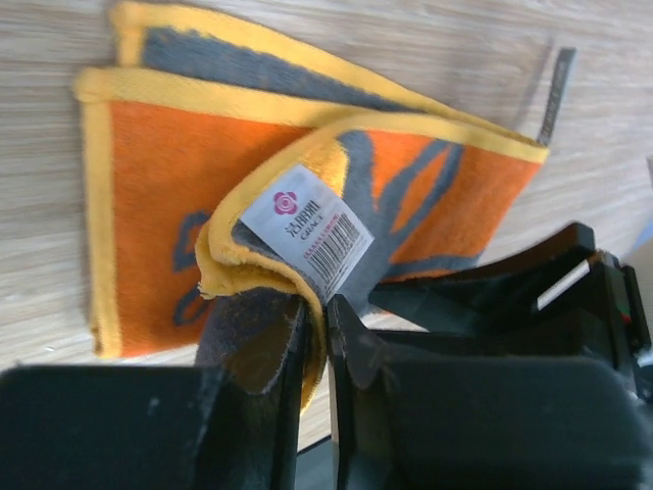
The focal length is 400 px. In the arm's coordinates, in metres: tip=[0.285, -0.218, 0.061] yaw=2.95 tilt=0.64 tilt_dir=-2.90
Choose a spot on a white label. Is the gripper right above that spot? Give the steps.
White label: pixel (306, 237)
Spot straight below the gripper: (308, 285)
Error right in the image ≈ 0.006 m
Error up in the image ≈ 0.014 m
Image right, in the arm's axes = (cos(yaw), sin(yaw)) = (cos(2.95), sin(2.95)) = (-0.982, 0.190)
Image up, in the arm's axes = (-sin(yaw), cos(yaw)) = (-0.190, -0.982)
Move = error right × image right + error up × image up = 0.006 × (-0.982, 0.190) + 0.014 × (-0.190, -0.982) = (-0.009, -0.013) m
Goal = tip + move = (0.285, -0.218) + (-0.009, -0.013) = (0.276, -0.231) m
Distance to move = √((-0.009)² + (-0.013)²) = 0.016 m
Lined up (within 0.02 m)? 0.016 < 0.02, so yes
